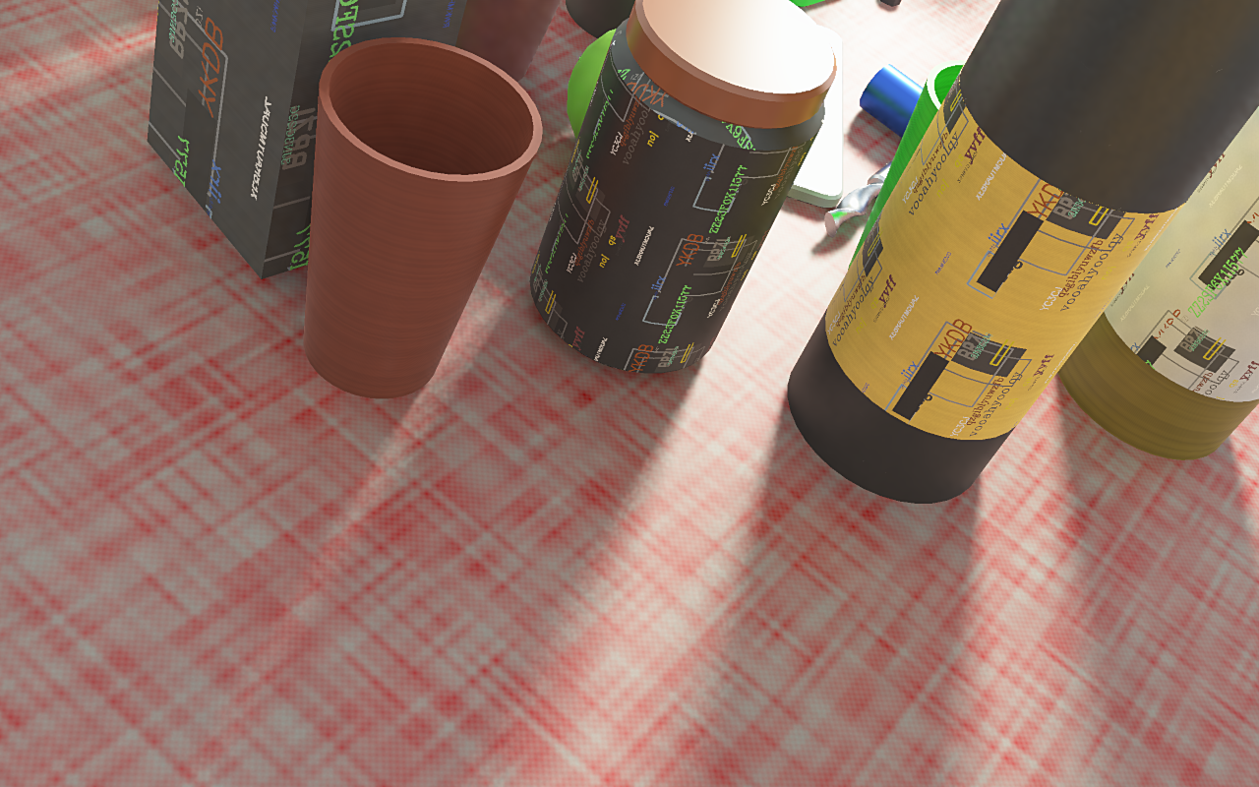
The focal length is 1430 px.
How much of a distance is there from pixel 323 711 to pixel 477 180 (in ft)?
0.548

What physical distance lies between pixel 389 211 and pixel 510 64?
0.774 ft

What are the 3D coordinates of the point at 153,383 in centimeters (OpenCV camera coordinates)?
(-16.4, -0.4, 49.1)

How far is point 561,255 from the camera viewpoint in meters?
0.542

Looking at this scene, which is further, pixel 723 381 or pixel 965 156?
pixel 723 381

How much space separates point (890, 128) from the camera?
741mm

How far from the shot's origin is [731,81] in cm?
46.9

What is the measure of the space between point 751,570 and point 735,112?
0.535ft

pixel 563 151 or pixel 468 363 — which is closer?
pixel 468 363

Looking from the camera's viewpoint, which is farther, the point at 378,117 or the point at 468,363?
the point at 468,363

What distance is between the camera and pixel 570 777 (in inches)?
17.27

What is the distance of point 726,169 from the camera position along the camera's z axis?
487 mm

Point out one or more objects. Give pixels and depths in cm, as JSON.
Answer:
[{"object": "cup", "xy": [400, 217], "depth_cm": 44.4}]

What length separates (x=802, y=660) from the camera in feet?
1.628

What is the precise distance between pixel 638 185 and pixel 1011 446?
8.45 inches

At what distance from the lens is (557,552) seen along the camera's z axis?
0.495 m

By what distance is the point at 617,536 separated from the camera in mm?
508

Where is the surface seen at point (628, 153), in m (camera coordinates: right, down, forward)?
(-0.001, -0.083, 0.495)
